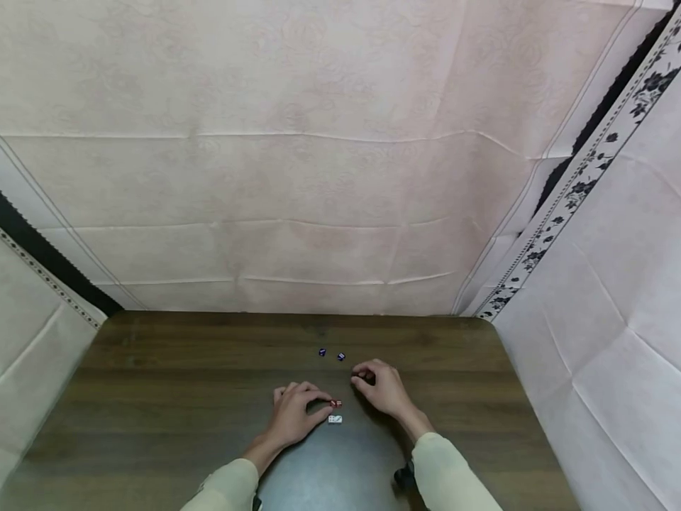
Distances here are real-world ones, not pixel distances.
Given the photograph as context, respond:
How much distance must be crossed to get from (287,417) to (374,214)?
0.439m

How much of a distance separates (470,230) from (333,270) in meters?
0.295

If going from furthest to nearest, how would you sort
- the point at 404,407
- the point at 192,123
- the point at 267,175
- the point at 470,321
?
the point at 470,321 > the point at 404,407 > the point at 267,175 > the point at 192,123

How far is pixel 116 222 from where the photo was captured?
1.899ft

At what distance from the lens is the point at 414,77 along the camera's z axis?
42.6 cm

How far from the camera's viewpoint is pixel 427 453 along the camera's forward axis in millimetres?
539

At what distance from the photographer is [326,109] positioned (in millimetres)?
464

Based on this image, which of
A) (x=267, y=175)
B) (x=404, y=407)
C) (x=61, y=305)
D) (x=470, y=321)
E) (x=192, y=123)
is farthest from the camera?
(x=470, y=321)

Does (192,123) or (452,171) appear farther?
(452,171)

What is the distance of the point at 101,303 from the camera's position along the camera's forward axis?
0.804m

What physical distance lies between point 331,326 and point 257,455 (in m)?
0.386

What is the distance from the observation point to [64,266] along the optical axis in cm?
67.0

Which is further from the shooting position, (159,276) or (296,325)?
(296,325)

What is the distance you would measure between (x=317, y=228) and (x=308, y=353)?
360 millimetres

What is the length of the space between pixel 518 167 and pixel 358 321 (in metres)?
0.549

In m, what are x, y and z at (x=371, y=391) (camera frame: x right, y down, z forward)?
(0.061, 0.295, 0.662)

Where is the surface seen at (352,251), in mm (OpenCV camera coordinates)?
(23, -10, 674)

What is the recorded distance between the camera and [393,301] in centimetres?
83.8

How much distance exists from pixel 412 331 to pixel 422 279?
174mm

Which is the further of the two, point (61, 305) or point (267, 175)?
point (61, 305)

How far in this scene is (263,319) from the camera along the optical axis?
0.871m

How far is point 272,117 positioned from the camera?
473 mm

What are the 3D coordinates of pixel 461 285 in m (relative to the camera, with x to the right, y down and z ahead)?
(0.299, 0.082, 0.842)
